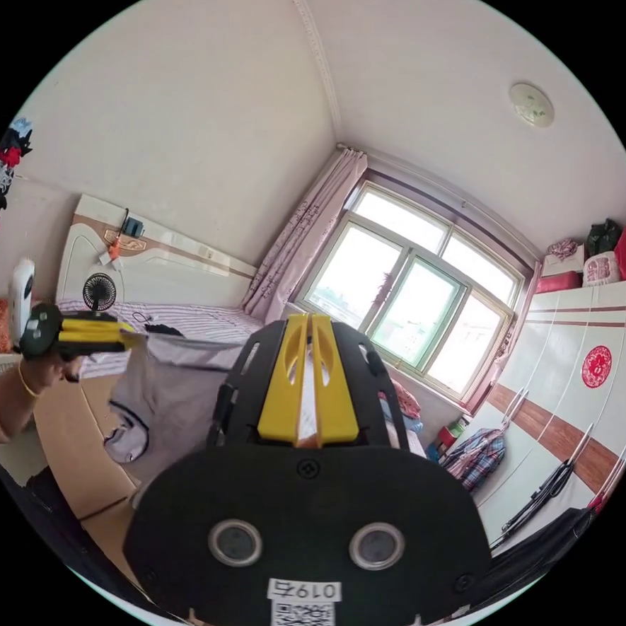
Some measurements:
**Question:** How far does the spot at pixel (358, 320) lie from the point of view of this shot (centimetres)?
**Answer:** It's about 287.9 cm away.

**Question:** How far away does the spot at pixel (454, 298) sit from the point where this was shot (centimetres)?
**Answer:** It's roughly 249.7 cm from the lens.

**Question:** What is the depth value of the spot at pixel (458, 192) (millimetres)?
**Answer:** 1914 mm.

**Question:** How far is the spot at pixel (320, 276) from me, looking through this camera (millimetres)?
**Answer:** 3051 mm from the camera.

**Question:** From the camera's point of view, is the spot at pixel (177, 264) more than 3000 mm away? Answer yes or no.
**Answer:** No.

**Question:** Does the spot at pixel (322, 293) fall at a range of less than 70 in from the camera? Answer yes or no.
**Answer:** No.

